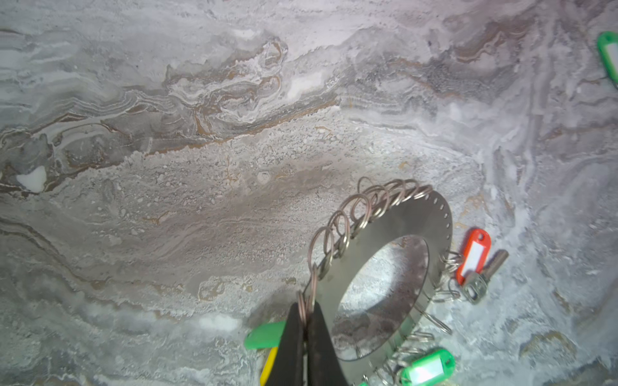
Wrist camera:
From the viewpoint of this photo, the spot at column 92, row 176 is 0.17m away.
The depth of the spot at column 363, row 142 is 0.19m.
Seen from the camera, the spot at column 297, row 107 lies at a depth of 0.18m.
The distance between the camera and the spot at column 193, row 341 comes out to 0.17m.
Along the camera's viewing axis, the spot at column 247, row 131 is 0.18m out.
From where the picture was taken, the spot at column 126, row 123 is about 0.18m away.
